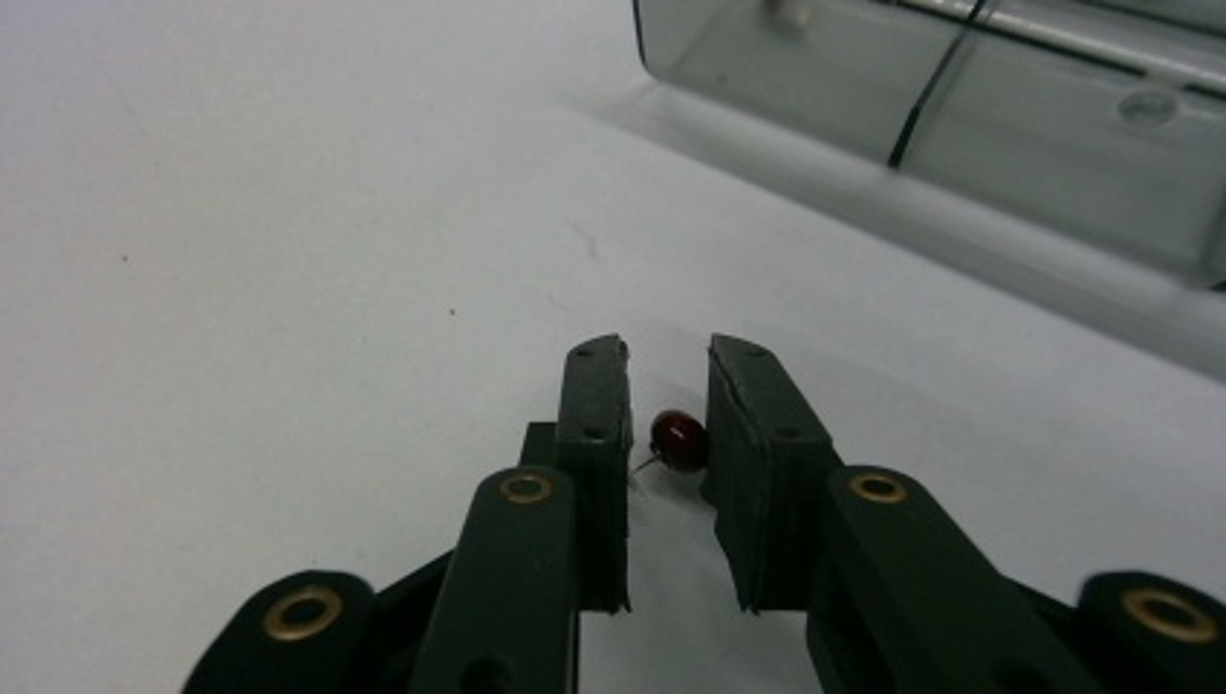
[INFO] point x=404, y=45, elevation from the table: 0 cm
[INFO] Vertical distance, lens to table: 12 cm
